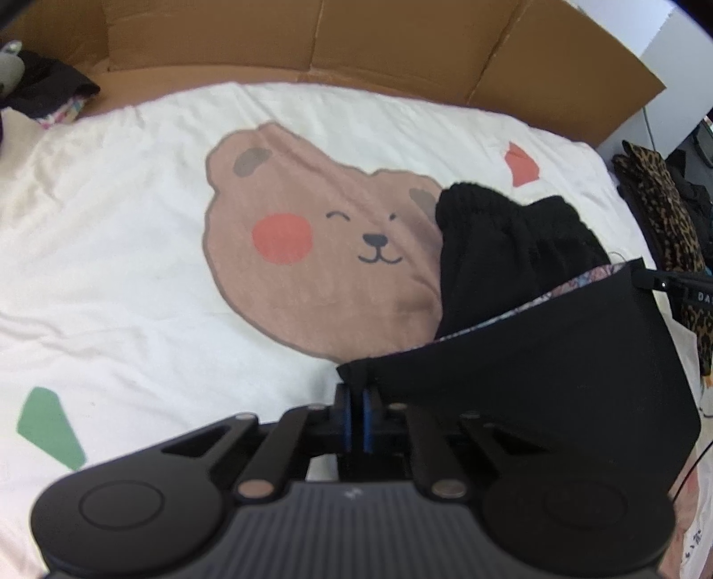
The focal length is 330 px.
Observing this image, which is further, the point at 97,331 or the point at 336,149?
the point at 336,149

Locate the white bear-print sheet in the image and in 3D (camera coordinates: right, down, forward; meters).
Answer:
(134, 267), at (-0.133, -0.021, 0.169)

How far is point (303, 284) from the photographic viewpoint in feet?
0.613

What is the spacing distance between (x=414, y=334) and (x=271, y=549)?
0.159 m

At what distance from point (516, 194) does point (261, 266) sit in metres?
0.249

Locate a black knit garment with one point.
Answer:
[535,356]

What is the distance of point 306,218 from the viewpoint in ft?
0.674

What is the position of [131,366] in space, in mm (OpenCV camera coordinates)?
(-120, 35, 147)

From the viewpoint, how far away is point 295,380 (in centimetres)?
16.4

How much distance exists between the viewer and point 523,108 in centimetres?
34.4

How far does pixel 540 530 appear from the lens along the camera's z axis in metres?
0.037

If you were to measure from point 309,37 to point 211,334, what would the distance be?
1.191ft

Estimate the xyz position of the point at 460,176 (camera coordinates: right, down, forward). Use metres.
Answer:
(0.097, -0.112, 0.268)

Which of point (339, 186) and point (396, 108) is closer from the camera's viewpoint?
point (339, 186)

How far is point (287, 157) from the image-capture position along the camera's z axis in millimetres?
224

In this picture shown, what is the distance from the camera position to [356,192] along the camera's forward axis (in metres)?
0.218

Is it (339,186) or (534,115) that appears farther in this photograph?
(534,115)

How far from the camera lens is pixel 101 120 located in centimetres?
21.1

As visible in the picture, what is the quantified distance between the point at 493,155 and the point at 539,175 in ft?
0.221
